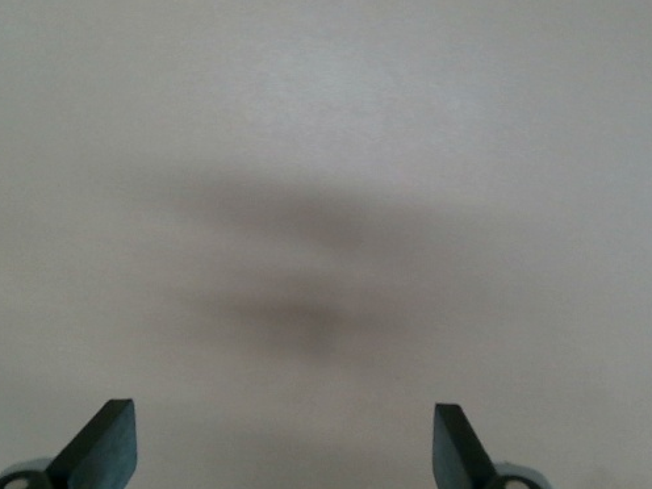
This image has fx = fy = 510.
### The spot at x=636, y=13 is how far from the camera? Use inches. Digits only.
13.3

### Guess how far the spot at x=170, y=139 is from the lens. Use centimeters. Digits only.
36.2

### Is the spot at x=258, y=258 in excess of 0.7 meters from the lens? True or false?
false

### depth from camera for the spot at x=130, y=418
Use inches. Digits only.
5.9

